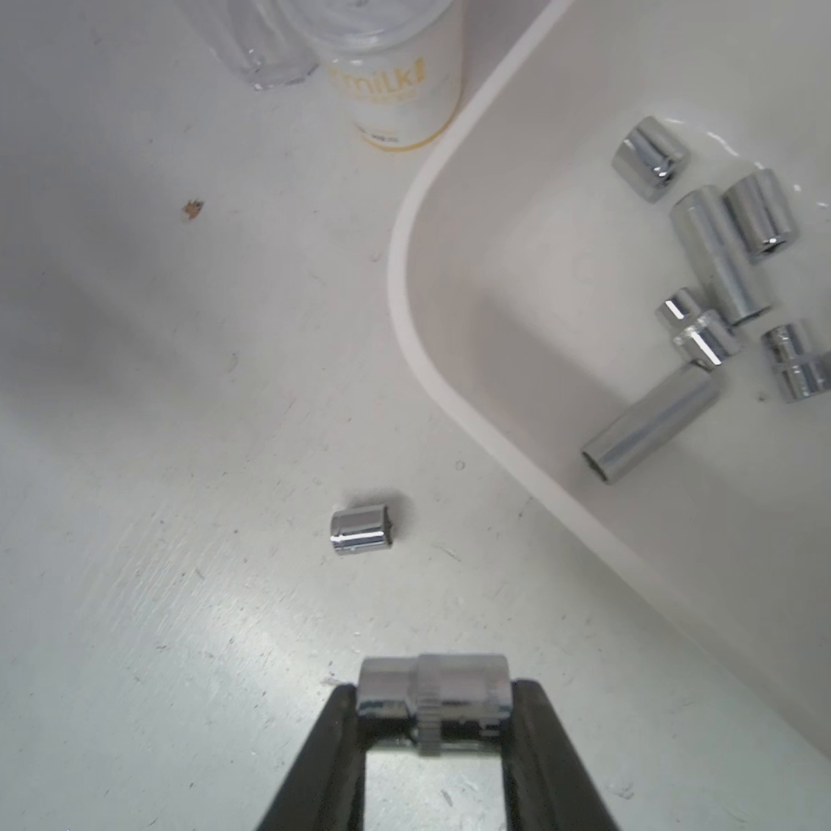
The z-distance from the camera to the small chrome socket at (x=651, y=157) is 18.3 cm.
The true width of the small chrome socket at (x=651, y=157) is 2.5 cm.
